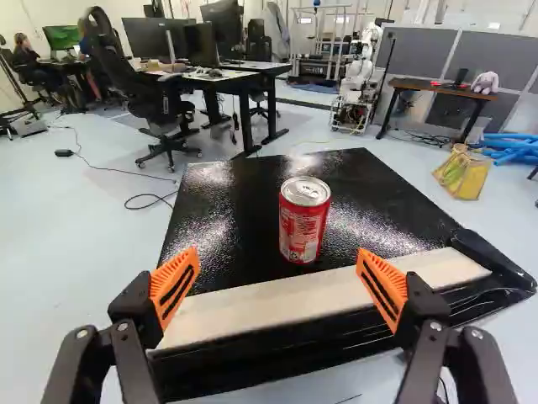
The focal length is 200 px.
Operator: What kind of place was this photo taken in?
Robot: It looks like a robotics lab or workshop with desks, monitors and office chairs.
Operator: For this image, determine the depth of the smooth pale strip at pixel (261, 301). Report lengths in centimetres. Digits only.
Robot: 23.3
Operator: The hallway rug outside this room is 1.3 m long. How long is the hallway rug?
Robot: 1.3 m
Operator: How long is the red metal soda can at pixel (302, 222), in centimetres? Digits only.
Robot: 11.1
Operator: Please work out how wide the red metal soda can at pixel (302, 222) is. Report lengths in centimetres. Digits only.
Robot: 5.4
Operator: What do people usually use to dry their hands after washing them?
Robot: A towel
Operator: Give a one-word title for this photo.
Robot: Workshop
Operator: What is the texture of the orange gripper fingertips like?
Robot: Ridged, with dark slots
